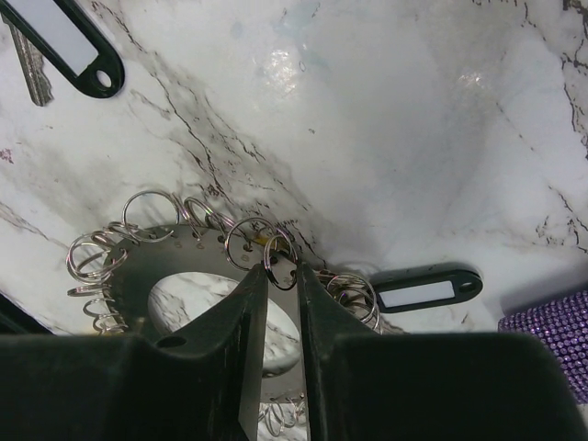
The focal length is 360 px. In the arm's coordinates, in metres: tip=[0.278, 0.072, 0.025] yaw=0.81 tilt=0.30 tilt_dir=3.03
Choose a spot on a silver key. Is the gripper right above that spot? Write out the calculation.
Silver key: pixel (29, 55)
Spot straight below the gripper: (284, 260)
Gap right in the picture ≈ -0.091 m
Gap up in the picture ≈ 0.078 m
Picture right, in the arm's axes = (cos(yaw), sin(yaw)) = (cos(0.81), sin(0.81)) = (0.689, 0.724)
Picture up, in the arm's axes = (-sin(yaw), cos(yaw)) = (-0.724, 0.689)
Move = gap right · picture right + gap up · picture up = -0.091 · (0.689, 0.724) + 0.078 · (-0.724, 0.689) = (-0.119, -0.012) m
Goal = tip + move = (0.278, 0.072) + (-0.119, -0.012) = (0.159, 0.060) m
Length of the move = √((-0.119)² + (-0.012)²) = 0.120 m
Lined up (within 0.02 m)? 0.120 ≥ 0.02, so no
